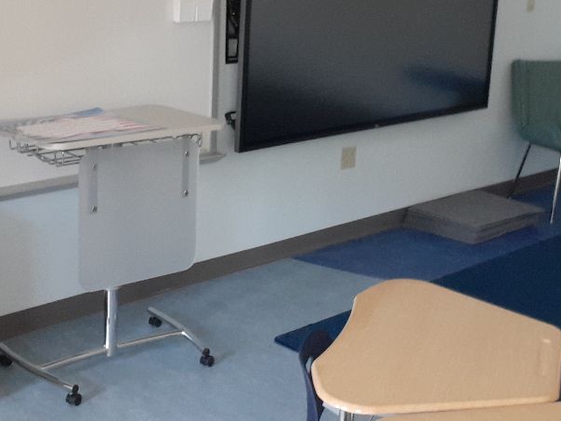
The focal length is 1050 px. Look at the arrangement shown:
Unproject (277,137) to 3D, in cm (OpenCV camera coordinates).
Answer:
(-2, -33, 469)

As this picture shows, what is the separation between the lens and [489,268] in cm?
512

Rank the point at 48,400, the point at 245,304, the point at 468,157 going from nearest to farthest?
the point at 48,400 < the point at 245,304 < the point at 468,157

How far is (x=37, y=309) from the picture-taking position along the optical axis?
4107 millimetres

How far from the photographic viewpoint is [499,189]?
638cm

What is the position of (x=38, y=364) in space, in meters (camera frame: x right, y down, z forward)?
(-0.87, 0.55, 3.80)

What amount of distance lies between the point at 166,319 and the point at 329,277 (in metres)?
1.00

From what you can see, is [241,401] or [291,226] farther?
[291,226]

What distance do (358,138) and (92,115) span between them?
70.7 inches

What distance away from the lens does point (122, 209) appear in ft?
12.4

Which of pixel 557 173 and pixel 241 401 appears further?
pixel 557 173

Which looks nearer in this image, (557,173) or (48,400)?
(48,400)

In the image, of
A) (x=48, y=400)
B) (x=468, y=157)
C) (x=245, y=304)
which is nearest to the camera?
(x=48, y=400)

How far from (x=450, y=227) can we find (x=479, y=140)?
758mm

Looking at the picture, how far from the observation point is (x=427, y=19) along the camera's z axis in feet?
17.3

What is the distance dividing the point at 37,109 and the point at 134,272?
27.8 inches

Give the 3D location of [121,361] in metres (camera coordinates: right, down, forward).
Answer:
(-0.59, 0.56, 3.92)

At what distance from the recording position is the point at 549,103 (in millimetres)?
6243

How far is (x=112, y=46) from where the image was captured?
4.04 m

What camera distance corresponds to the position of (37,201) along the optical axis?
399cm

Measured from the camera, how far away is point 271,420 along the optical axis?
355 centimetres

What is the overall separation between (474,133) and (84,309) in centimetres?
273

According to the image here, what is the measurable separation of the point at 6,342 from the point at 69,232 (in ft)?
1.57
